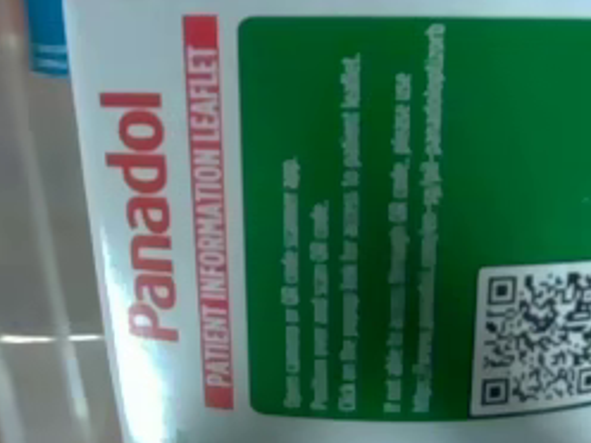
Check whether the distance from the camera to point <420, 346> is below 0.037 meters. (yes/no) no
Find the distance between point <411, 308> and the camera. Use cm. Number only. 6.7
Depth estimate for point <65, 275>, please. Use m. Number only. 0.263
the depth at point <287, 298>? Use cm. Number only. 6.7
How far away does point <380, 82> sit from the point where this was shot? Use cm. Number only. 6.1
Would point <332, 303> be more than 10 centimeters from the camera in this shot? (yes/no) no
